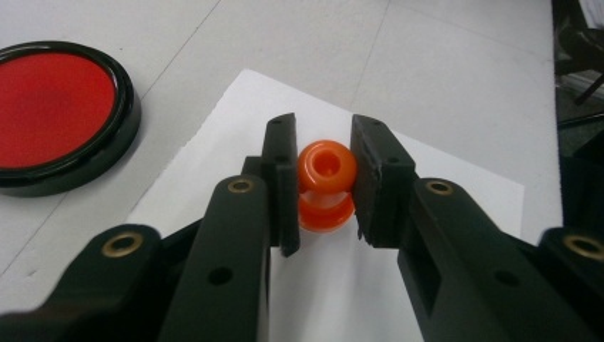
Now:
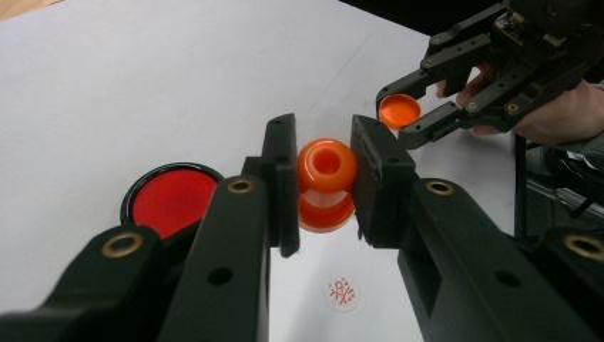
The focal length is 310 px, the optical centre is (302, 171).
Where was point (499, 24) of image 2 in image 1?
out of view
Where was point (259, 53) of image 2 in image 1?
out of view
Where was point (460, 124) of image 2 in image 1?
moved
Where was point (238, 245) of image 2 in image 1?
on the gripper
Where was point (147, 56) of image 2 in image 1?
out of view
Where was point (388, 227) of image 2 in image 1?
on the gripper
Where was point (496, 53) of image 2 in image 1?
out of view
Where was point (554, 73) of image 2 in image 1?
out of view
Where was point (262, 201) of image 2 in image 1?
on the gripper
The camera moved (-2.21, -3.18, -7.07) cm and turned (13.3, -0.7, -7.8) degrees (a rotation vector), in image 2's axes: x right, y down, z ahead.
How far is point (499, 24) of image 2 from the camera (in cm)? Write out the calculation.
Same point in image 1: out of view, so can't triangulate
Estimated depth ≈ 20.5 cm
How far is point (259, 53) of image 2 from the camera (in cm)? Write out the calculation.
Same point in image 1: out of view, so can't triangulate
Estimated depth ≈ 33.5 cm
